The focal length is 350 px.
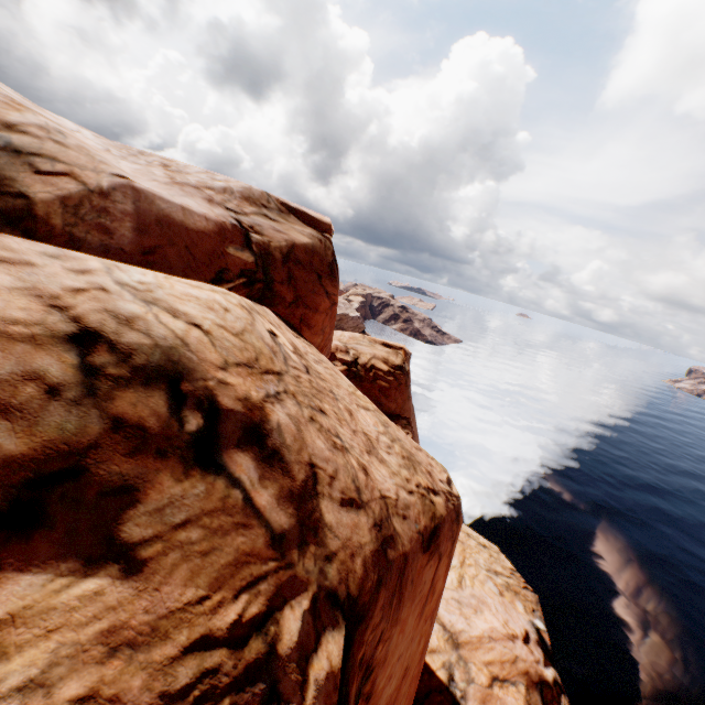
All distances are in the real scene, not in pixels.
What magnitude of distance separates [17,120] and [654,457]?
345ft

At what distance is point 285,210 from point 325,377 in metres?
7.80

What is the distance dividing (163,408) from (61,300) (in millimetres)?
1504

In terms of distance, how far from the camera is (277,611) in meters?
3.61

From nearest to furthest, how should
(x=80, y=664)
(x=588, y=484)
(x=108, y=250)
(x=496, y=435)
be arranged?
(x=80, y=664) < (x=108, y=250) < (x=588, y=484) < (x=496, y=435)

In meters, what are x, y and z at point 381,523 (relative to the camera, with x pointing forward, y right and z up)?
(5.89, 0.49, -2.86)

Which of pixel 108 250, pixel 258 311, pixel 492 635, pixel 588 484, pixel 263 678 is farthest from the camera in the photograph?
pixel 588 484

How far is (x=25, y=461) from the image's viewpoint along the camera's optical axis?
8.89 ft

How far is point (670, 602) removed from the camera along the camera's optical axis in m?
38.2

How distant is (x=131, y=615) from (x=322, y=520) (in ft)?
8.00

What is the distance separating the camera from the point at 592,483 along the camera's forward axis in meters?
59.2

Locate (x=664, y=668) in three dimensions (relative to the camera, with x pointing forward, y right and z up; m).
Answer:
(30.75, 27.24, -27.53)

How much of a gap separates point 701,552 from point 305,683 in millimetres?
70230

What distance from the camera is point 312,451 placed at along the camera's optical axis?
209 inches

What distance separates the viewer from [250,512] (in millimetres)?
3924

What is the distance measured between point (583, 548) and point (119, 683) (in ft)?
180

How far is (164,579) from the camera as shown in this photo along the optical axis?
3.01 meters

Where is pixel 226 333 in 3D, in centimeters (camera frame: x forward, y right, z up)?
(555, -199, 30)

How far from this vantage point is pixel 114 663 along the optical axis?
2.41 m

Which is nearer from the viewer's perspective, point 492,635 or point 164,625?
point 164,625

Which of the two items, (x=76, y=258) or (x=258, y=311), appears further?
(x=258, y=311)

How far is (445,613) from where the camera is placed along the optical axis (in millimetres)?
13273

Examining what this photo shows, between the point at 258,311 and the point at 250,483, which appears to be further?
the point at 258,311
